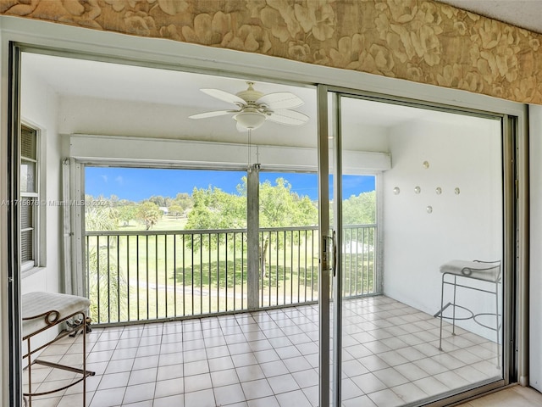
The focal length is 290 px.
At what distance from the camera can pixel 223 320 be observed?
3.04 meters

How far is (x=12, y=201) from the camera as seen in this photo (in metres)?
1.03

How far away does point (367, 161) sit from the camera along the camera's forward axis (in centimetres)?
167

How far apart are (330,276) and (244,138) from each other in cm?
216

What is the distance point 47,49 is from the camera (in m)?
1.06

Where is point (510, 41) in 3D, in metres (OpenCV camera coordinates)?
(1.37, -0.92, 1.64)

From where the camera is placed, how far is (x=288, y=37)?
3.96ft

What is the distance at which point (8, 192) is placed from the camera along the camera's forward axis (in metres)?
1.02

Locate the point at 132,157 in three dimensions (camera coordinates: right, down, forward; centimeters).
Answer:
(-137, -46, 284)

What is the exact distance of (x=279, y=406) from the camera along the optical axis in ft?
5.74

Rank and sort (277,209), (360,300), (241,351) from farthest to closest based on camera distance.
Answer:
1. (277,209)
2. (241,351)
3. (360,300)

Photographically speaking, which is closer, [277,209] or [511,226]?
[511,226]

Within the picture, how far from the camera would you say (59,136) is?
2672 mm

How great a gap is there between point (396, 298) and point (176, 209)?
2.32 metres

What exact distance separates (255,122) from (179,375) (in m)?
1.99

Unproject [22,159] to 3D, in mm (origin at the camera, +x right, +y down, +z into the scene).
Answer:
(-1857, -326, 2141)

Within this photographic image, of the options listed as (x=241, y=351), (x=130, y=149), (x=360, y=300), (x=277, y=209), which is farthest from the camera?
(x=277, y=209)

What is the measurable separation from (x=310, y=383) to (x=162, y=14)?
223cm

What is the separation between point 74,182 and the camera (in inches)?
109

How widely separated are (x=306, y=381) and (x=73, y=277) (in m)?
2.35

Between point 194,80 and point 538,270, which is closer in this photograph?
point 538,270

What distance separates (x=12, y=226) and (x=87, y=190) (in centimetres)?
203

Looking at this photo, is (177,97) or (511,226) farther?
(177,97)
